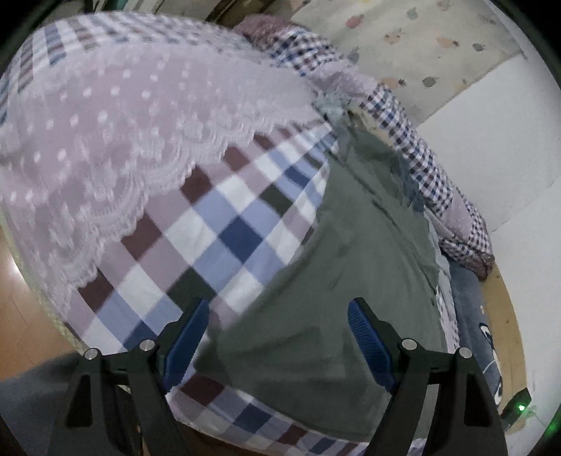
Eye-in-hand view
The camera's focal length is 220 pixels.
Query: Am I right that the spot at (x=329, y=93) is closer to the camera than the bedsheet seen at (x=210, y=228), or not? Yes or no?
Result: No
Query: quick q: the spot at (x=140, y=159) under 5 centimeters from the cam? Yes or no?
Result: No
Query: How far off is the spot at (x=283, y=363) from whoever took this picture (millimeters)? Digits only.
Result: 141
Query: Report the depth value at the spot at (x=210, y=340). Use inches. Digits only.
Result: 5.0
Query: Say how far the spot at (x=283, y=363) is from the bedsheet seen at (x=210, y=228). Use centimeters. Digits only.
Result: 10.8
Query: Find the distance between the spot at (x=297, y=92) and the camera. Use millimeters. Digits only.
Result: 476
